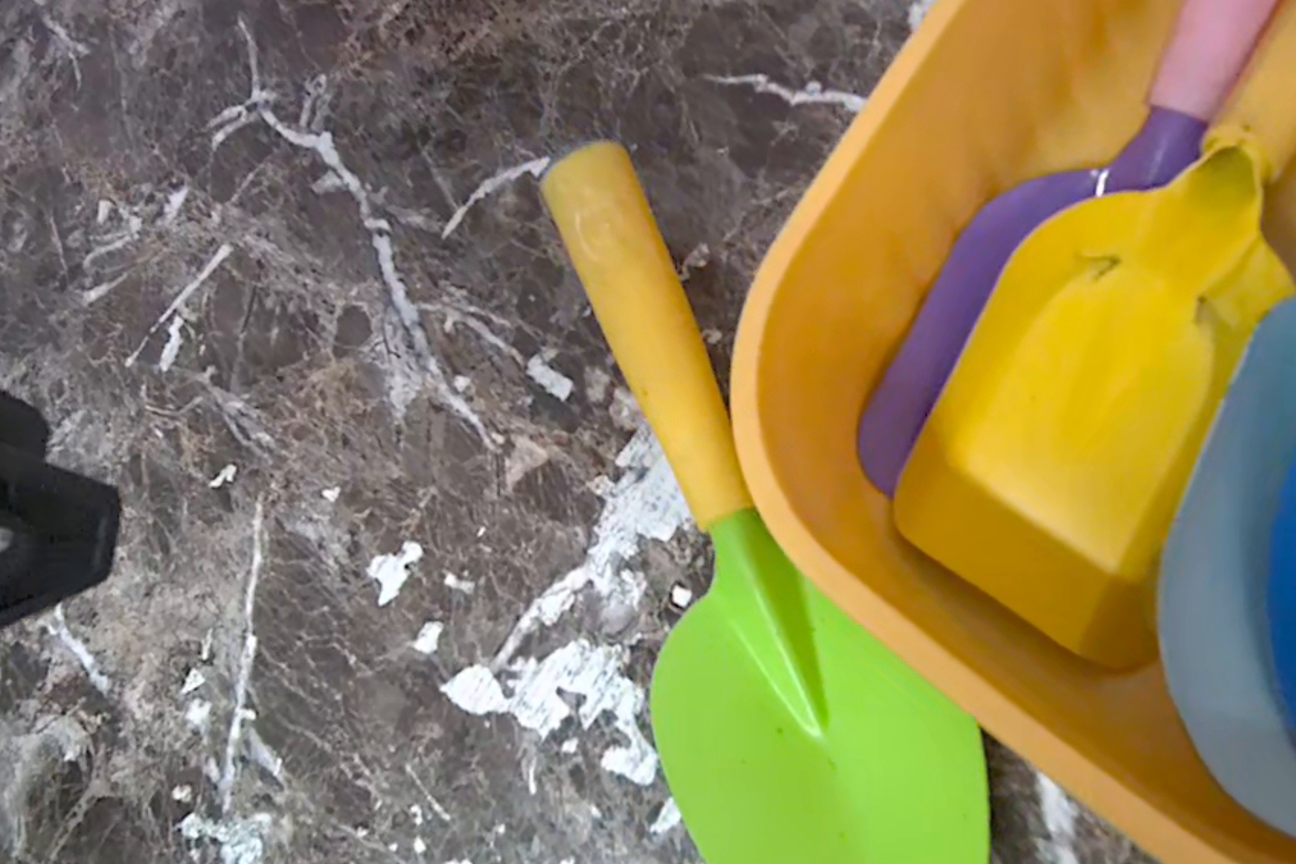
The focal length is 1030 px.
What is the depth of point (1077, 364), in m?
0.216
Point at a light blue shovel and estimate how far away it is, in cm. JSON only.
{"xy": [1211, 579], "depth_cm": 17.7}
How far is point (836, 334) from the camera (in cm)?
22.6
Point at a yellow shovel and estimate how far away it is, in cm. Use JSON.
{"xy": [1141, 287], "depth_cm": 21.2}
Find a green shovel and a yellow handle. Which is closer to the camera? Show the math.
Green shovel: pixel (825, 764), depth ≈ 23.3 cm
Yellow handle: pixel (592, 179), depth ≈ 26.7 cm
Compare the depths: 23.3 < 26.7
Closer: green shovel
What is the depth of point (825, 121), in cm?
29.2
